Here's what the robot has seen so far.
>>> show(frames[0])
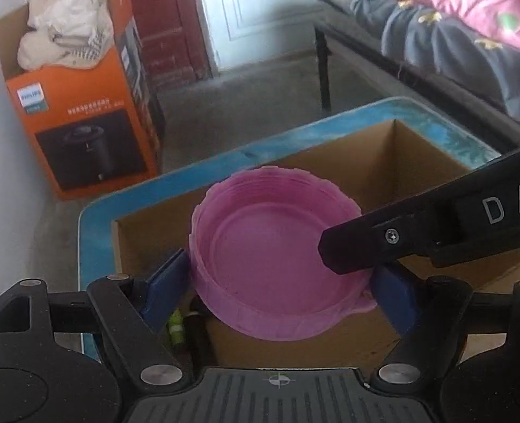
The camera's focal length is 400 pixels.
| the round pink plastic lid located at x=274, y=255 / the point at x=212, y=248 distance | 0.024 metres. |
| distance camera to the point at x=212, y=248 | 0.155 metres. |
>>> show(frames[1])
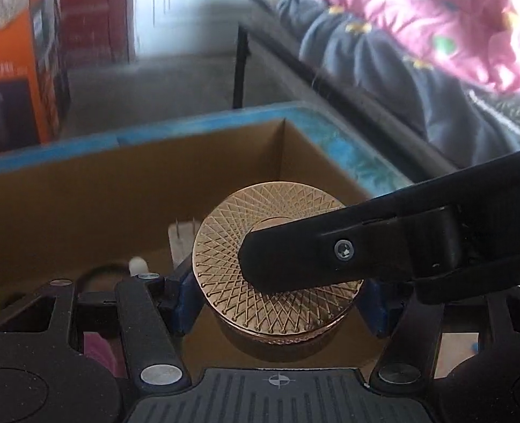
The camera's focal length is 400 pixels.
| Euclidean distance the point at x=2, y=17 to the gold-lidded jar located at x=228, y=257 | 1.145 metres. |
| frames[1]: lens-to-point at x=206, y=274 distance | 0.117 metres. |
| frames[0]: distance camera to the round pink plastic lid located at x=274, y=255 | 0.155 metres. |
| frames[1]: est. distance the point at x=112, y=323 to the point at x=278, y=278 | 0.044 metres. |
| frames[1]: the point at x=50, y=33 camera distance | 1.134 metres. |
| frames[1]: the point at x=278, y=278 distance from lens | 0.100 metres. |
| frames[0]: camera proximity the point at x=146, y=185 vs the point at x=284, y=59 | The point at x=146, y=185. |
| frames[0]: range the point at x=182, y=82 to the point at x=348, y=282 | 1.995 metres. |
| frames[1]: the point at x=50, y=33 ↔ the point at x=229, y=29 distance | 1.008 metres. |
